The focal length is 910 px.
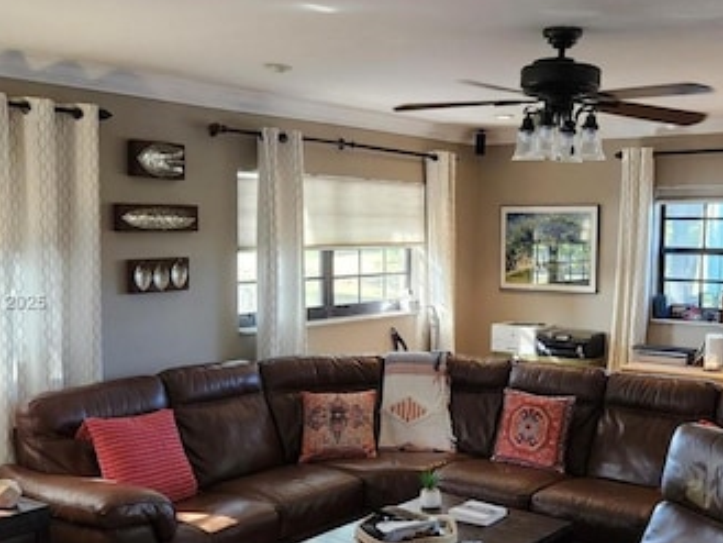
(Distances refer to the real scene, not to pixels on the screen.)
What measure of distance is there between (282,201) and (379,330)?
1417 mm

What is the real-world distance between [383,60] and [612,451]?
2215 millimetres

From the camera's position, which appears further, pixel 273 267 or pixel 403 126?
pixel 403 126

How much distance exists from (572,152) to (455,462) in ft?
6.33

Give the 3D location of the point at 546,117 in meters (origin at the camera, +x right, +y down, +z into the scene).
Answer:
(0.70, -0.58, 3.41)

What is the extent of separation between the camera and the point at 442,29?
347 centimetres

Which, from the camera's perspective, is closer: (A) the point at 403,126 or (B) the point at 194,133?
(B) the point at 194,133

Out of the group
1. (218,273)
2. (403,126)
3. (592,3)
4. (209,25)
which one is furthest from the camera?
(403,126)

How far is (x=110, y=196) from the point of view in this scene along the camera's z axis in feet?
15.6

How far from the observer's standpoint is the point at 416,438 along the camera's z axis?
497 centimetres

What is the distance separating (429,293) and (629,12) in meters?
3.87

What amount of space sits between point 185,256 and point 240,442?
1094 millimetres

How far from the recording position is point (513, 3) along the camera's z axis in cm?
302

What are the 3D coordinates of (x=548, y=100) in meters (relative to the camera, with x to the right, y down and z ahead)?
(0.70, -0.64, 3.37)

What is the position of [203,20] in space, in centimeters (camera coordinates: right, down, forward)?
(-57, -92, 349)

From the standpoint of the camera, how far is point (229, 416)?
187 inches

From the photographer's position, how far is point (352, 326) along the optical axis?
244 inches

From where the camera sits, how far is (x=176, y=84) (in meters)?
4.96

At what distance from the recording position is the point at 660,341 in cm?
631

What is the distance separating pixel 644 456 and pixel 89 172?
3001 mm

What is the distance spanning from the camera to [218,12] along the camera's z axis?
3.33 metres

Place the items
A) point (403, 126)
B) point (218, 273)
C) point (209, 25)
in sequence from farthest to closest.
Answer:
point (403, 126), point (218, 273), point (209, 25)
